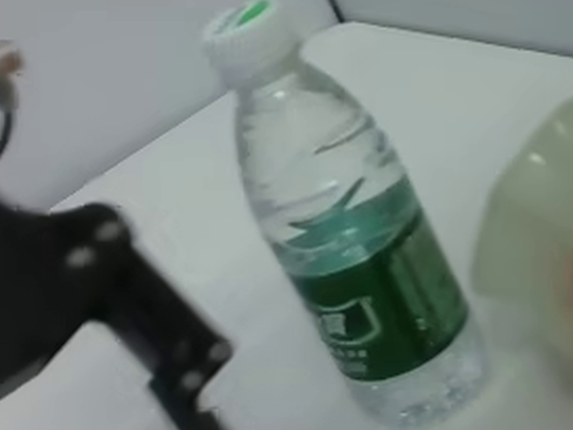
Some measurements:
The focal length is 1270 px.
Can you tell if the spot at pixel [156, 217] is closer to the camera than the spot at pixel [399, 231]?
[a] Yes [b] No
[b]
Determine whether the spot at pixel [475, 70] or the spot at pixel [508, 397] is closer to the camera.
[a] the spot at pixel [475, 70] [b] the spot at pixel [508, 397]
[b]
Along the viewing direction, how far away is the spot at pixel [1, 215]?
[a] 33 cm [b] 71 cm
[a]
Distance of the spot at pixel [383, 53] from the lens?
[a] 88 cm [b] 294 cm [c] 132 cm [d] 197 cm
[a]
